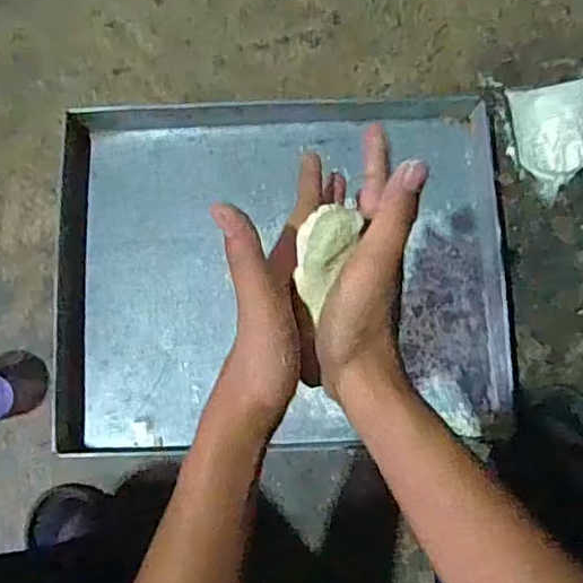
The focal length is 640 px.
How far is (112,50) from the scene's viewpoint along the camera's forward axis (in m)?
0.87

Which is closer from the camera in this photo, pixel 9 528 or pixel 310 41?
pixel 9 528

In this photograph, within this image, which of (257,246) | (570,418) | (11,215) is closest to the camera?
(257,246)

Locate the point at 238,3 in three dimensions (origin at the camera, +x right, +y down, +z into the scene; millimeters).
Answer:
(-72, -391, 895)

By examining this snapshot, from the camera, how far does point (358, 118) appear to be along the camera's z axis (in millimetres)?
837

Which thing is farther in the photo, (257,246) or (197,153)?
(197,153)

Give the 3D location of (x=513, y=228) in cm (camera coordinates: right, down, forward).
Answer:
(27.8, -7.8, 80.7)

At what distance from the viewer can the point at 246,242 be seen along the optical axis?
1.073 feet

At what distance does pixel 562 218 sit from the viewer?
2.649 ft

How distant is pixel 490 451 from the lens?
709 millimetres

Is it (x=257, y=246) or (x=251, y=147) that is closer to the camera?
(x=257, y=246)

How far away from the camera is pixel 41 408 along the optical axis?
0.76 meters

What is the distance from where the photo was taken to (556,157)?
31.32 inches

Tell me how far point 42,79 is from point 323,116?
0.37 metres

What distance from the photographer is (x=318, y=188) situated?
0.42 meters

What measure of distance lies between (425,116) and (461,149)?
64mm

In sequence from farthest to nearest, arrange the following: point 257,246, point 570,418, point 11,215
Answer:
1. point 11,215
2. point 570,418
3. point 257,246

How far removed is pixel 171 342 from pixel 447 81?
500 mm

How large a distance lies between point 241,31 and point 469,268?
443 millimetres

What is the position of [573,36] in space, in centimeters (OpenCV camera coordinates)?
(38.1, -34.4, 88.5)

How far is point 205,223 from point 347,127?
22.1 cm

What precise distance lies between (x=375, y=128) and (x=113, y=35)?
1.924 feet

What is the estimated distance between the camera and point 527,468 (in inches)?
27.26
